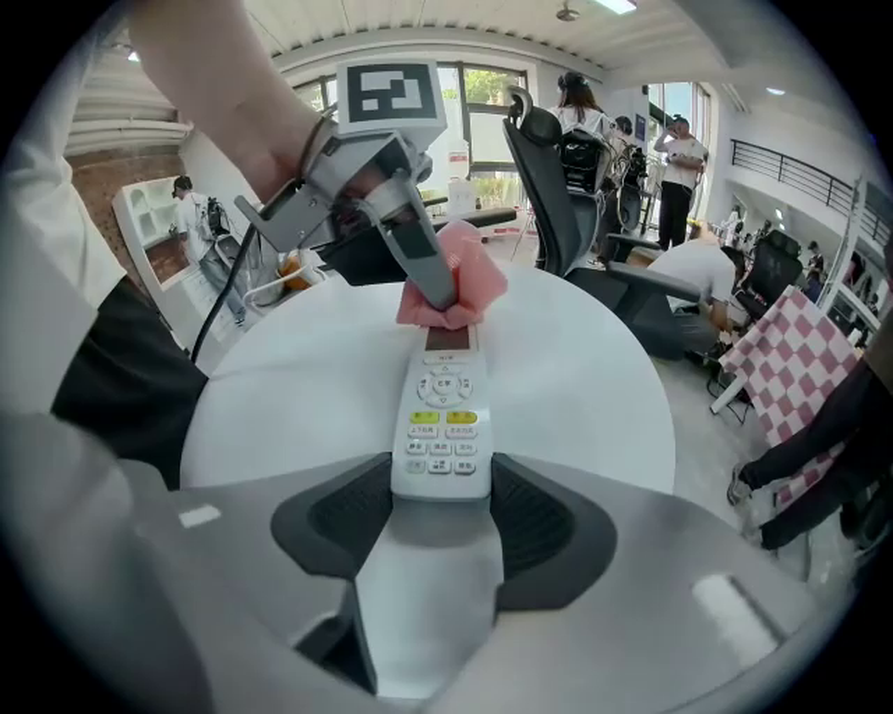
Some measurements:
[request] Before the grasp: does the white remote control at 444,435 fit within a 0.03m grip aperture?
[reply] No
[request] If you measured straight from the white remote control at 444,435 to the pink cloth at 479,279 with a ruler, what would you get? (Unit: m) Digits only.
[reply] 0.118
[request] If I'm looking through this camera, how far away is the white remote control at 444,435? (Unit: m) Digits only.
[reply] 0.103
